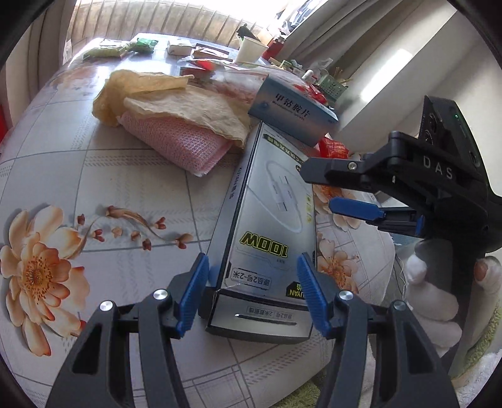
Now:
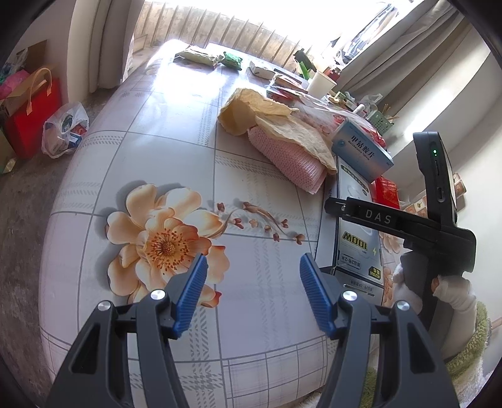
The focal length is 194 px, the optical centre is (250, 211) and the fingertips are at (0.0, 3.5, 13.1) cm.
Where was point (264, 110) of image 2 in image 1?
[149, 89]
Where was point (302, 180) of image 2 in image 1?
[184, 160]
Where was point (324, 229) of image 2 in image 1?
[224, 220]
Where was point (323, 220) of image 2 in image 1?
[225, 207]
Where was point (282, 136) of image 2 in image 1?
[151, 111]
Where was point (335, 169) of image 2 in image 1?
[242, 138]
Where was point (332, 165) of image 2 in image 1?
[234, 133]
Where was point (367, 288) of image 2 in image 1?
[282, 316]
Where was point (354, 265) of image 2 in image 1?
[258, 283]
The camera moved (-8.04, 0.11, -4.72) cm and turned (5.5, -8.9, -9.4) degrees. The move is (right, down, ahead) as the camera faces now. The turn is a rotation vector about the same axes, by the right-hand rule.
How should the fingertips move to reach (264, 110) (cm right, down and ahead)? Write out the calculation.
In image 1: (149, 89)
Lens distortion: too large to triangulate
Depth by eye ≈ 21.7 cm
Right of the camera ≈ 1.6 cm
Down from the camera ≈ -12.5 cm
From the fingertips = (right, down, depth) − fingertips = (1.6, -12.5, 21.7) − (0.0, 3.5, 13.1) = (1.6, -16.0, 8.6) cm
Between the fingers? no
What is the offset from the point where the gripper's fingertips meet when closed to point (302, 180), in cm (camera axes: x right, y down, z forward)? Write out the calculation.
In image 1: (184, 160)
Lens distortion: small
Corrected for the turn = (184, 160) rotated by (-5.5, 8.9, 9.4) degrees = (224, 174)
Parallax in x = 224 − 302 = -78 px
Pixels from centre = 224 − 250 = -26 px
Depth = (focal length × move right − pixels from centre × move ahead) / parallax = (194 × (-8.04) − (-26) × (-4.72)) / (-78) = (-1559.76 − 122.72) / (-78) = -1682.48 / (-78) = 21.6 cm
Right of the camera ≈ 5.9 cm
Down from the camera ≈ -3.6 cm
From the fingertips = (right, down, depth) − fingertips = (5.9, -3.6, 21.6) − (0.0, 3.5, 13.1) = (5.9, -7.1, 8.5) cm
Between the fingers? no
